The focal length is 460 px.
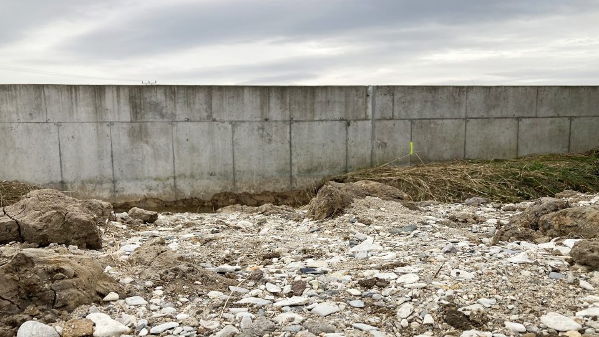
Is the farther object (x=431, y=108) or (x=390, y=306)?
(x=431, y=108)

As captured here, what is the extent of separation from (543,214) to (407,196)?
6.71 feet

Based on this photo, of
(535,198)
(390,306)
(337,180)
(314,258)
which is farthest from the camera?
(337,180)

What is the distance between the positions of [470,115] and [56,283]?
774 cm

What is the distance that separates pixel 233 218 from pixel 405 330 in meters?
3.54

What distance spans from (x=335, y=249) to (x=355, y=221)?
93cm

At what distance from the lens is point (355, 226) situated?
4.86 meters

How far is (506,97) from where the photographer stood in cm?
875

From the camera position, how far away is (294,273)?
3459 millimetres

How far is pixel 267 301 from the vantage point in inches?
116

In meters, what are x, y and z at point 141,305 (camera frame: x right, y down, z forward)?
(-0.99, 0.86, 2.90)

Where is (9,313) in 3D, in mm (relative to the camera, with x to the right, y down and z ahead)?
(-1667, 834, 2656)

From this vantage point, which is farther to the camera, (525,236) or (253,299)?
(525,236)

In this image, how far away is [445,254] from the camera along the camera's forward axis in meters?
3.80

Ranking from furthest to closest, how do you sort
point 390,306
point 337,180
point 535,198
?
point 337,180 > point 535,198 > point 390,306

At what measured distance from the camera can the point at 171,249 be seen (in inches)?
158

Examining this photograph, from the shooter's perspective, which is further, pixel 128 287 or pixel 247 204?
pixel 247 204

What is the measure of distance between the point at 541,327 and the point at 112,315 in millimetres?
2455

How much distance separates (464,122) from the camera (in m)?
8.70

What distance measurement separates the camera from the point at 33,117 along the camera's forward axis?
25.0ft

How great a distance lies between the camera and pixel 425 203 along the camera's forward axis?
6.30 meters

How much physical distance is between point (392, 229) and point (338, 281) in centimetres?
155

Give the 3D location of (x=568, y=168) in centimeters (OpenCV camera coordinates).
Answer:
(452, -1, 775)
